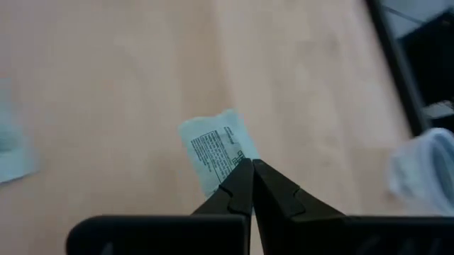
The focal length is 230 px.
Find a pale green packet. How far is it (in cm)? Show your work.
Position in the image: (218, 142)
Edge pixels: (191, 161), (250, 137)
Span in pixels = √((250 − 191)² + (161 − 137)²) = 64 px
True span ≈ 3.2 cm
Depth = focal length × true span ÷ span in pixels = 230 × 3.2 ÷ 64 = 11.5 cm
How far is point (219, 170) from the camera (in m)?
0.113
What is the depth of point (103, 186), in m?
0.144
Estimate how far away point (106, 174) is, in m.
0.146
